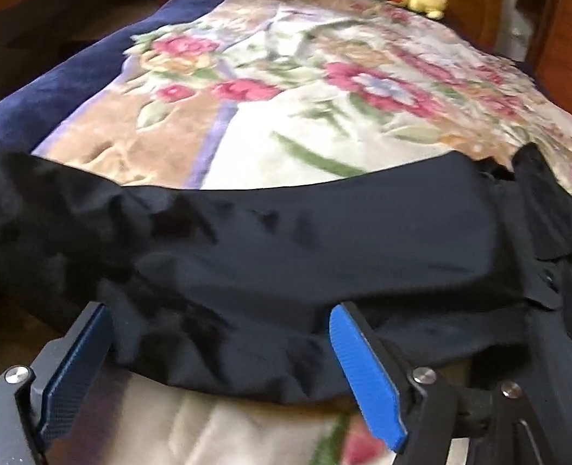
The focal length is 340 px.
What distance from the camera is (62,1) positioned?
30.01 inches

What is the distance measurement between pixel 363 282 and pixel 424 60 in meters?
0.737

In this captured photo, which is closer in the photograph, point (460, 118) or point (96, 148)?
point (96, 148)

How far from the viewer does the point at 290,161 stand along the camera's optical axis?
0.851ft

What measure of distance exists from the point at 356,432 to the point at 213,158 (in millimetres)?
205

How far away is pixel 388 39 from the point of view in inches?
29.87

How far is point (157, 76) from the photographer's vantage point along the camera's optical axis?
33.4cm

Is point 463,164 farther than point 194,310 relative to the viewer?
Yes

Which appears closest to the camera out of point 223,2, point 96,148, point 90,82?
point 96,148

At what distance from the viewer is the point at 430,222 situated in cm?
18.3

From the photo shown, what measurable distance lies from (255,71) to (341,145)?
0.179m

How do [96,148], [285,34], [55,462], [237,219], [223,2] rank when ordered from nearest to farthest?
1. [55,462]
2. [237,219]
3. [96,148]
4. [285,34]
5. [223,2]

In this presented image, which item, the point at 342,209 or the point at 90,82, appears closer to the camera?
the point at 342,209

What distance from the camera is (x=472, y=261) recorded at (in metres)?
0.164

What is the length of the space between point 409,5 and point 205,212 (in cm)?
142.8

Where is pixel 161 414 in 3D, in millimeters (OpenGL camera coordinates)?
(-48, -77, -118)

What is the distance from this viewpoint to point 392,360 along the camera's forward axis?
80 mm

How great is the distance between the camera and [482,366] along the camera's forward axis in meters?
0.161

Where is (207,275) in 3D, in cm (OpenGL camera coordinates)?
(-3.7, -2.0, -15.4)

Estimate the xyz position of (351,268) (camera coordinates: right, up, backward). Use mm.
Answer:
(34, -18, -168)

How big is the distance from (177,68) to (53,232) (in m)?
0.319

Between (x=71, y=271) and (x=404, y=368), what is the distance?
12.7 centimetres

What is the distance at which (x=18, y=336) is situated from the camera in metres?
0.118
